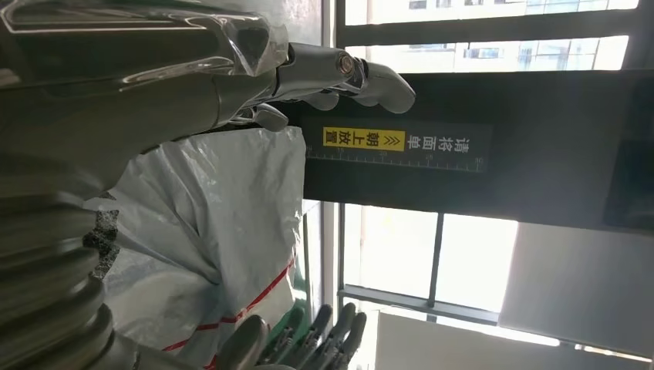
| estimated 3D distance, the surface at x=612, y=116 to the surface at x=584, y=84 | 3.3 cm |
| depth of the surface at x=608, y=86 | 24.4 cm |
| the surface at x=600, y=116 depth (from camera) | 25.1 cm |
